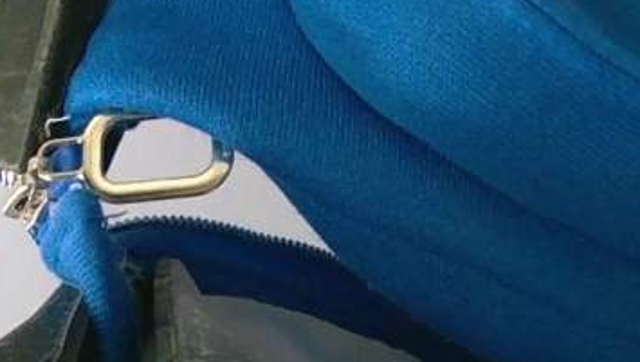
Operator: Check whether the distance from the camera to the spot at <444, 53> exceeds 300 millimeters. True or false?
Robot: false
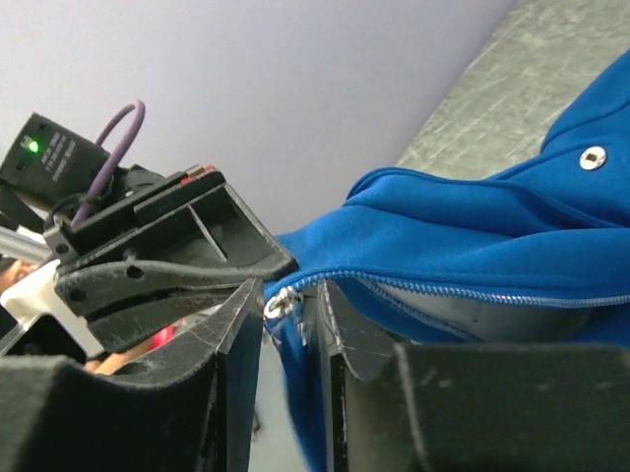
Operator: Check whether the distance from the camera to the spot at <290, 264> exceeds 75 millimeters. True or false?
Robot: true
